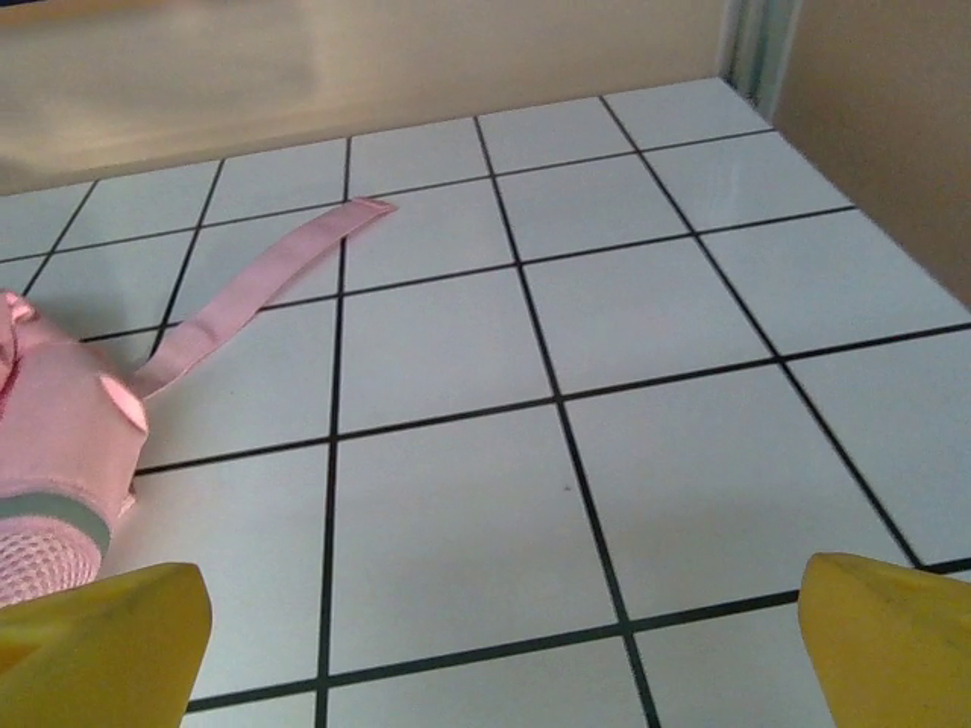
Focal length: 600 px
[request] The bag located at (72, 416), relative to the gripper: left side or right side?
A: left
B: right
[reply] A
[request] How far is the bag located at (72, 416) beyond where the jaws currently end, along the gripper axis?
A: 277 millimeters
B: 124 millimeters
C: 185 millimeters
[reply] B
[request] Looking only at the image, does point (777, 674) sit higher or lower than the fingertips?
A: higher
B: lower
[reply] B
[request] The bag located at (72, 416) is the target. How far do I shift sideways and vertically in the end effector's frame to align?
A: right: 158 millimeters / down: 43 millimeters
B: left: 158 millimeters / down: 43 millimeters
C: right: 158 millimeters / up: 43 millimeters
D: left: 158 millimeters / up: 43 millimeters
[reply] B
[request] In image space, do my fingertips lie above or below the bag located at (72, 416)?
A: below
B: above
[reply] A
